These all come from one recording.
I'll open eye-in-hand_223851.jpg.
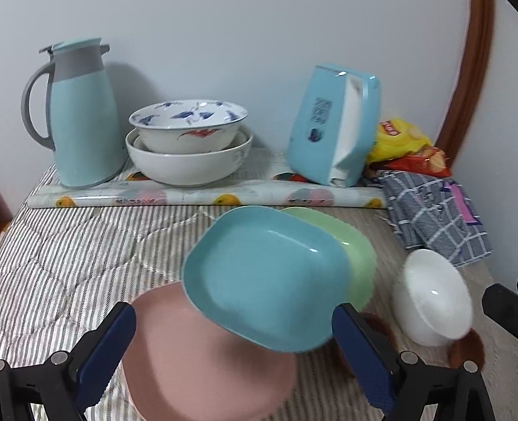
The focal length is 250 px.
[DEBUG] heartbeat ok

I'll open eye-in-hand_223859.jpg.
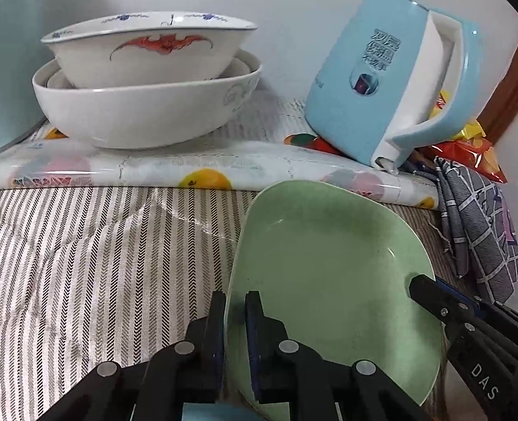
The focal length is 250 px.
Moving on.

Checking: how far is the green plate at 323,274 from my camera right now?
159 millimetres from the camera.
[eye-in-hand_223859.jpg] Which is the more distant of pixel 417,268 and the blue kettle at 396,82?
It would be the blue kettle at 396,82.
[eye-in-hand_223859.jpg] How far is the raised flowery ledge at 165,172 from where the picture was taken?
Estimated at 165 millimetres.
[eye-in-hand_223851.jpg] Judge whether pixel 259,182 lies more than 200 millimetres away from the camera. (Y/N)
Y.
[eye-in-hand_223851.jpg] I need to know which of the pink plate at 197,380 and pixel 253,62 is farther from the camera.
Pixel 253,62 lies farther out.
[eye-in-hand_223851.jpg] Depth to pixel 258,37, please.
The camera is 386 millimetres from pixel 258,37.
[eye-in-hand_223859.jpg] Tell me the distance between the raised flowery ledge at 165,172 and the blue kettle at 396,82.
It comes to 222 millimetres.
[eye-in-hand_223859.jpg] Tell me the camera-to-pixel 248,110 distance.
I'd say 278 millimetres.
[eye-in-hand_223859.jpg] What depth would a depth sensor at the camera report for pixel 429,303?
The camera is 126 millimetres from pixel 429,303.
